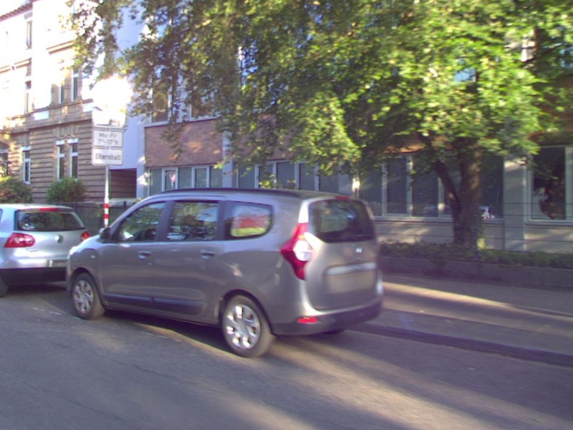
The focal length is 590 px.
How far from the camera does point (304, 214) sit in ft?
18.4

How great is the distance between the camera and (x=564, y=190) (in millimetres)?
16761

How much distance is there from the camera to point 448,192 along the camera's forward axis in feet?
42.2

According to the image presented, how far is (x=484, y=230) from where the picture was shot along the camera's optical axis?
1253cm

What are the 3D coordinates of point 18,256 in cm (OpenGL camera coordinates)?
(-413, -63, -887)

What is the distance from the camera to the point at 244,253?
5.82m

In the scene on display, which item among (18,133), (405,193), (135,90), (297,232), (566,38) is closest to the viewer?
(297,232)

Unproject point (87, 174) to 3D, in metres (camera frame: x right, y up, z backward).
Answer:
(-9.26, 1.82, -26.96)

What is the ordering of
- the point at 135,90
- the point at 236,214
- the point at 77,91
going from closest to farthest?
the point at 236,214, the point at 135,90, the point at 77,91

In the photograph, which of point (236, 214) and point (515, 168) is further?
point (515, 168)

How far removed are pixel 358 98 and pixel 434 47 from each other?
239 centimetres

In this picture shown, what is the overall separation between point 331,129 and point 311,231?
356 cm

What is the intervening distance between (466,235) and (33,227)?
27.4ft

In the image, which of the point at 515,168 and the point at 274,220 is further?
the point at 515,168

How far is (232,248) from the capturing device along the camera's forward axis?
5860mm

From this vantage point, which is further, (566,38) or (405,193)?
(405,193)

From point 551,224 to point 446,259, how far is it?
4030 millimetres

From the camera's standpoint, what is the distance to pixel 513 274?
34.2 ft

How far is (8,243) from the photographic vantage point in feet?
29.5

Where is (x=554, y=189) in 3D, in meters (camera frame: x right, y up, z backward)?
(7.35, 0.71, -16.86)

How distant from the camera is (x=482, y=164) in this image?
11623 mm

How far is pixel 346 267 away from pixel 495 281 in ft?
18.4

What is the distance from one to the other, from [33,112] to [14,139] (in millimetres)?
3250
